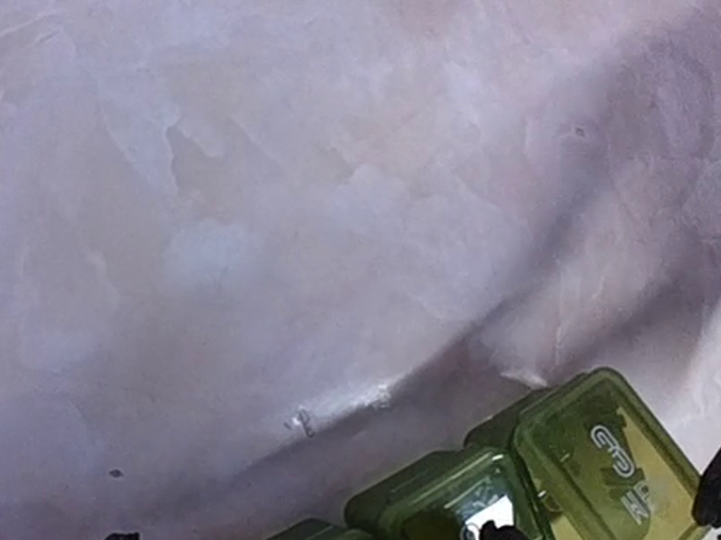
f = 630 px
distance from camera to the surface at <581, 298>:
15.2 cm.
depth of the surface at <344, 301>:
12.7 cm.
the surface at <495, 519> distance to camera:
10.1 cm.
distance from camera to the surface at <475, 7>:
16.0 cm.
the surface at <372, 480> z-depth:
12.1 cm.
